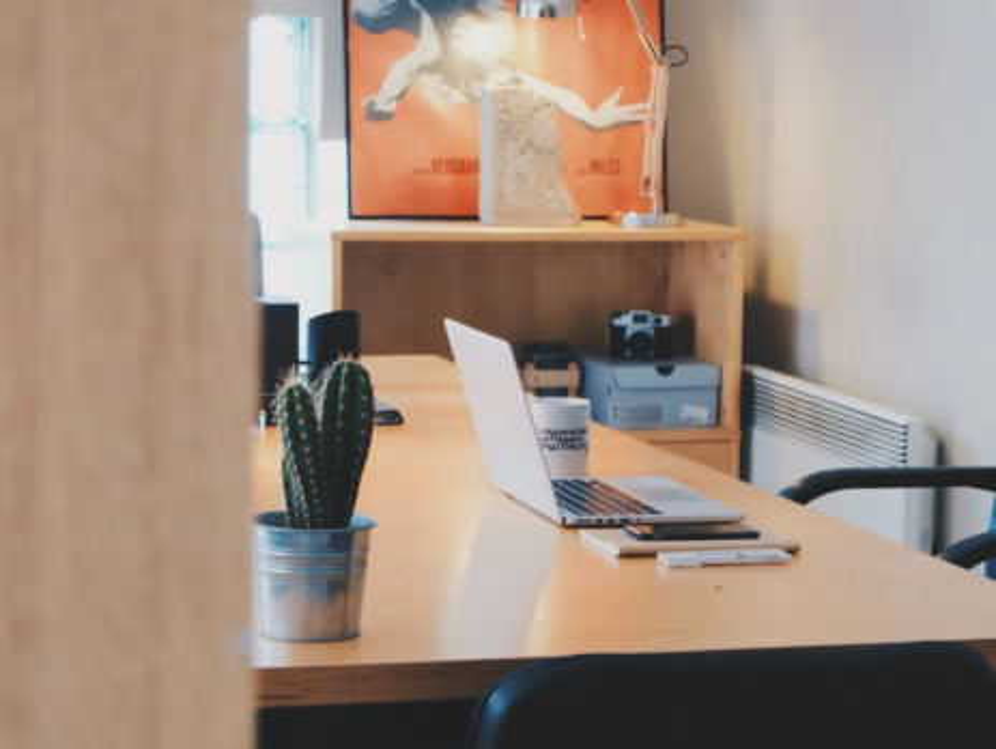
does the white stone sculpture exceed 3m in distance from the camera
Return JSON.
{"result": true}
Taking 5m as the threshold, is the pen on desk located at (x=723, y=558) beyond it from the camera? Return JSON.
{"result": false}
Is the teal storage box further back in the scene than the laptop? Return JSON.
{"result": true}
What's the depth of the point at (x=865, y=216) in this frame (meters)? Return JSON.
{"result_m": 4.23}
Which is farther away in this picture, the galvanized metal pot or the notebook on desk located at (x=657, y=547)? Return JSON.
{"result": "notebook on desk"}
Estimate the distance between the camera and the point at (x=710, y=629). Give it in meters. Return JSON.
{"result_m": 2.02}
